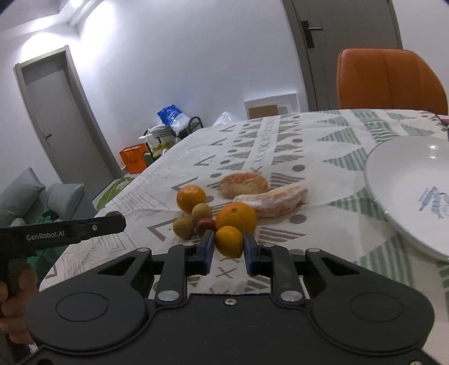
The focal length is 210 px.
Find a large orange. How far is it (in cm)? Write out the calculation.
Pixel: (240, 216)
Endpoints: (218, 213), (257, 221)
Size in the image = sqrt((257 - 218)**2 + (221 - 213)**2) = 40 px
Actual size ~ 4.0 cm
Depth = focal length * actual size / size in the image = 210 * 4.0 / 40 = 21.0 cm
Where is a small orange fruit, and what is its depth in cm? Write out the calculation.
Pixel: (190, 195)
Endpoints: (178, 206), (202, 189)
Size in the image = sqrt((202 - 178)**2 + (206 - 189)**2) = 29 px
Actual size ~ 3.8 cm
Depth = focal length * actual size / size in the image = 210 * 3.8 / 29 = 27.5 cm
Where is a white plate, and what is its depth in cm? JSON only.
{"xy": [406, 170], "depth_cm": 19.1}
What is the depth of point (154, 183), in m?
0.376
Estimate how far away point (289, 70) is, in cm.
140.2
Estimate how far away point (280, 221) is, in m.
0.217
